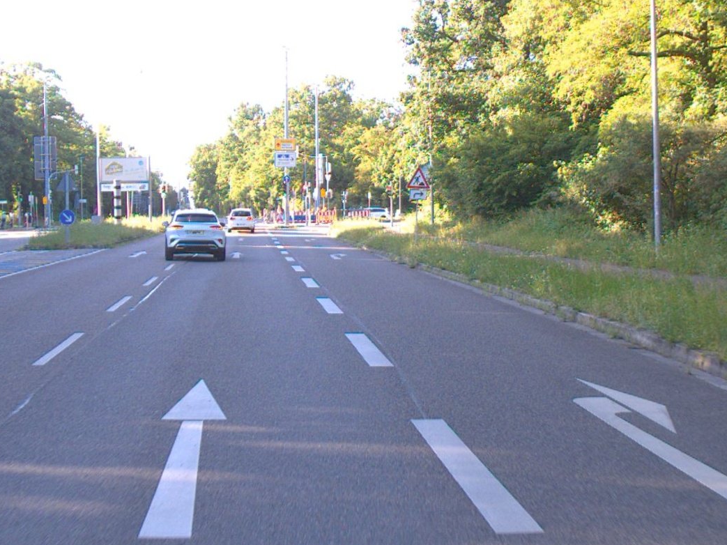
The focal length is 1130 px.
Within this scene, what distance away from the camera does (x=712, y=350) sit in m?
11.8

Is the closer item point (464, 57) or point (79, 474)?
point (79, 474)

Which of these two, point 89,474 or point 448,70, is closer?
point 89,474

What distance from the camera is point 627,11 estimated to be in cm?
3018

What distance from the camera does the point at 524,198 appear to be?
5086cm

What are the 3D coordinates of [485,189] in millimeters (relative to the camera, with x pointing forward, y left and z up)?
(51038, -5548, 3573)

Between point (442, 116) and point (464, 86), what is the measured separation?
76.0 inches

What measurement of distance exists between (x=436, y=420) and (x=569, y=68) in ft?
84.7

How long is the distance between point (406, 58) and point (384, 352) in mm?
53492

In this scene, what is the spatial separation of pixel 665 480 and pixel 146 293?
15952 mm

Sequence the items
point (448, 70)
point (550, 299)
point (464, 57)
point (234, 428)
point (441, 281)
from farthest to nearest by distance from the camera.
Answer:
1. point (448, 70)
2. point (464, 57)
3. point (441, 281)
4. point (550, 299)
5. point (234, 428)

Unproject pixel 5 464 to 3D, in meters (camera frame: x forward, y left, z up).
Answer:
(7.00, 2.20, -1.13)

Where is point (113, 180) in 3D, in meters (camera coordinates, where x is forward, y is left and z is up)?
(73.01, 16.26, 5.75)

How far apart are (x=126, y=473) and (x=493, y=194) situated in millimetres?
44571

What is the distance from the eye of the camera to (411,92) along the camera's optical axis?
2670 inches

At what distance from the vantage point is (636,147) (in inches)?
1127

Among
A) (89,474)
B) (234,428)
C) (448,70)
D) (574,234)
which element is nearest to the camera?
(89,474)

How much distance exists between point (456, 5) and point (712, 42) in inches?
1091

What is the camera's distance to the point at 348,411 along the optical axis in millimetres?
8804

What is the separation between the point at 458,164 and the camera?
5072cm

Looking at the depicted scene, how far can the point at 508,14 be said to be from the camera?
52278 mm

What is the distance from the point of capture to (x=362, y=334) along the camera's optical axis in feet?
47.2

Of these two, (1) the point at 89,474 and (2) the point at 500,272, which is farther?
(2) the point at 500,272
